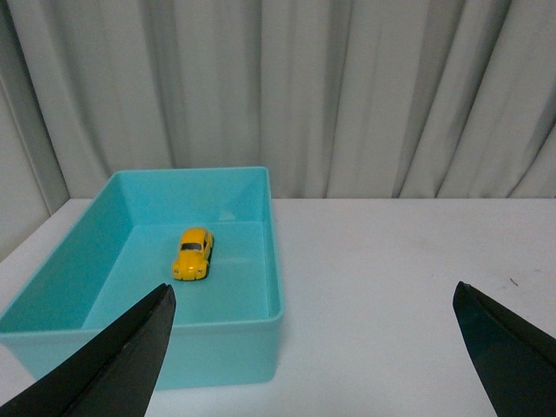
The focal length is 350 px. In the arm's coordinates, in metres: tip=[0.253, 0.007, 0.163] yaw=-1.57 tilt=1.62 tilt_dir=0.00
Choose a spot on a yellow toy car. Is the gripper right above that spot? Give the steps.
Yellow toy car: at (189, 267)
Going straight down, the gripper lands: below the picture
Error right in the picture ≈ -0.119 m
Error up in the picture ≈ 0.294 m
Picture right, in the arm's axes = (cos(yaw), sin(yaw)) = (cos(-1.57), sin(-1.57)) = (0.001, -1.000)
Picture up, in the arm's axes = (-sin(yaw), cos(yaw)) = (1.000, 0.001)
Move = error right * picture right + error up * picture up = -0.119 * (0.001, -1.000) + 0.294 * (1.000, 0.001) = (0.294, 0.119) m
Target = tip + move = (0.253, 0.007) + (0.294, 0.119) = (0.547, 0.126) m
Length of the move = sqrt(0.294^2 + 0.119^2) = 0.317 m
Lined up (within 0.02 m)? 0.317 >= 0.02, so no
